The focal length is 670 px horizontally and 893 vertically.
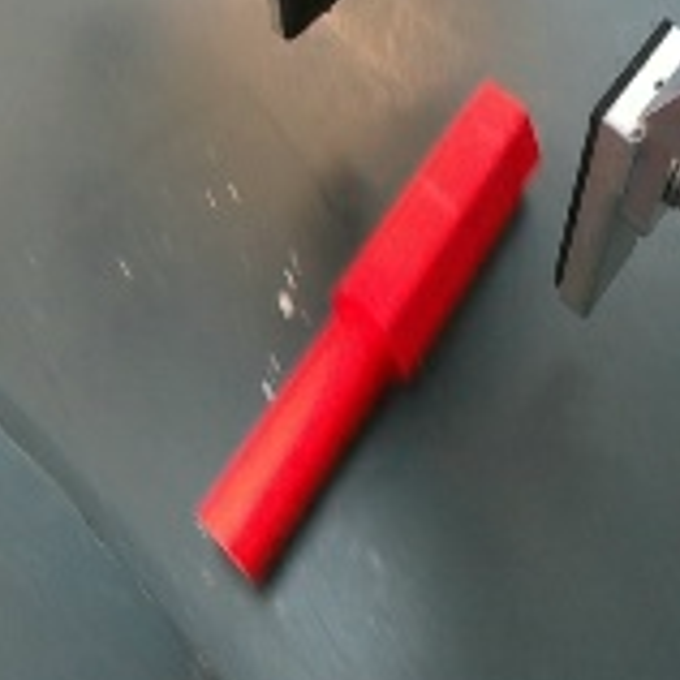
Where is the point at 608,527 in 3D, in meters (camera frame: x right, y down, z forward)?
(0.057, 0.030, 0.140)

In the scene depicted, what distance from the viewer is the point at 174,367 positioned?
0.166 metres

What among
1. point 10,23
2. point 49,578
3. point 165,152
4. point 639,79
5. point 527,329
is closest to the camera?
point 639,79

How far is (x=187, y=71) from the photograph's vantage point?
19.9 centimetres

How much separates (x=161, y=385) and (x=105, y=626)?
0.151 ft

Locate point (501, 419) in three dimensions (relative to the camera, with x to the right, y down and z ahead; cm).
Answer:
(3.6, 1.3, 15.1)

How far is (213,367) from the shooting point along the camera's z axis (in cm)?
16.4

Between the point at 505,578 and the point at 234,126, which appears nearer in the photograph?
the point at 505,578

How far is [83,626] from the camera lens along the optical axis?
13.0cm

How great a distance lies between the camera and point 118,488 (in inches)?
6.18

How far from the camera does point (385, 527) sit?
5.75 inches

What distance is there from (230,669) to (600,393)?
0.090 m

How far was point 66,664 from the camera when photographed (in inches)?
4.89

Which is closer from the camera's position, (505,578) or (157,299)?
(505,578)

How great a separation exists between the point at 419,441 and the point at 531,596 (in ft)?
0.111

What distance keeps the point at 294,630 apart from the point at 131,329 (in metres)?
0.069

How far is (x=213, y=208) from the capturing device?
0.591ft

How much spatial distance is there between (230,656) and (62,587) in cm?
3.4

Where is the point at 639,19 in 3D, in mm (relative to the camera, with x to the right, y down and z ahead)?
(88, -71, 185)

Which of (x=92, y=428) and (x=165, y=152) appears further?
(x=165, y=152)

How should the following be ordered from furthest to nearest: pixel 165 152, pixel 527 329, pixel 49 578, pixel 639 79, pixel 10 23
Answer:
1. pixel 10 23
2. pixel 165 152
3. pixel 527 329
4. pixel 49 578
5. pixel 639 79

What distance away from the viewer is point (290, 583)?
0.145 meters
